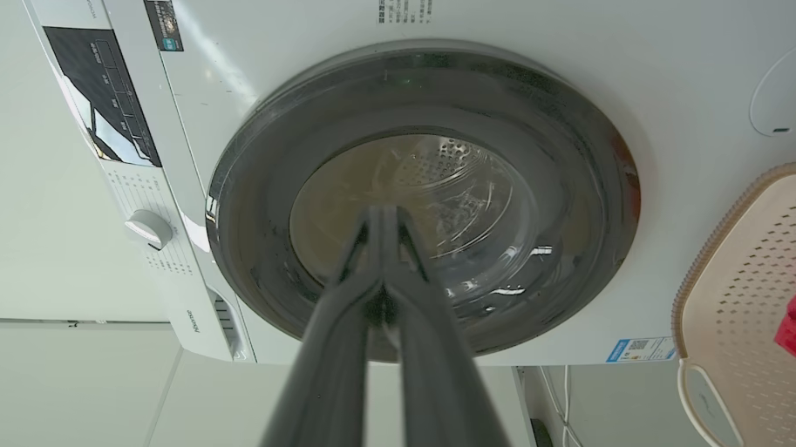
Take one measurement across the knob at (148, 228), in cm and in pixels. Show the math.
Actual span ~ 5.3 cm
Edge pixels: (130, 217), (168, 241)
Span in pixels = sqrt((168 - 130)**2 + (241 - 217)**2) = 45 px
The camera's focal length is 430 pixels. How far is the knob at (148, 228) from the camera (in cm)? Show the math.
Depth = focal length * actual span / span in pixels = 430 * 5.3 / 45 = 50.6 cm
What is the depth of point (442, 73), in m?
0.365
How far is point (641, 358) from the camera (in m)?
0.720
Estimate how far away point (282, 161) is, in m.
0.437
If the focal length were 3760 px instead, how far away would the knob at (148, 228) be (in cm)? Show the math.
Depth = focal length * actual span / span in pixels = 3760 * 5.3 / 45 = 442.8 cm
